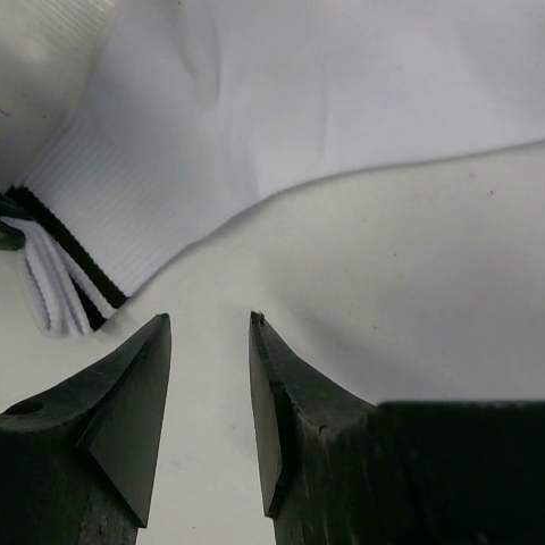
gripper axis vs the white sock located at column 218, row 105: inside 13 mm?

No

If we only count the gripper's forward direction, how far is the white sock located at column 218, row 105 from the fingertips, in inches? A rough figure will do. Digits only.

4

